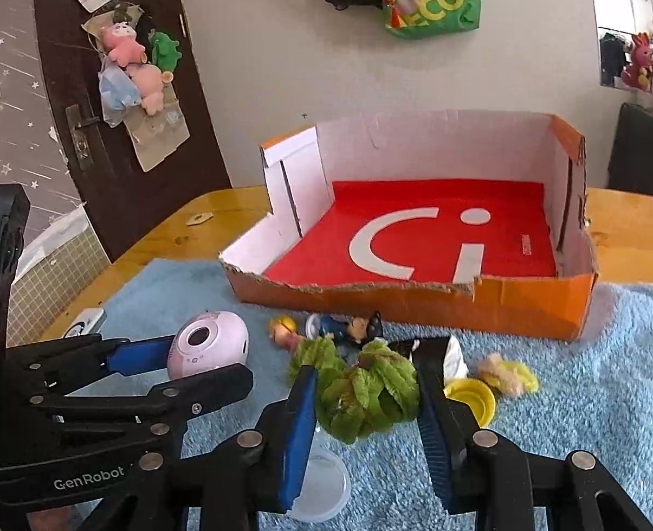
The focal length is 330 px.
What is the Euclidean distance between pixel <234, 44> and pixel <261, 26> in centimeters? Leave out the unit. 16.8
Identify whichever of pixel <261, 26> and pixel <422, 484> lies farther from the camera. pixel <261, 26>
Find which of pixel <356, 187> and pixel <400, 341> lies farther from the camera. pixel <356, 187>
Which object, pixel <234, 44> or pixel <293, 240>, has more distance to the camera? pixel <234, 44>
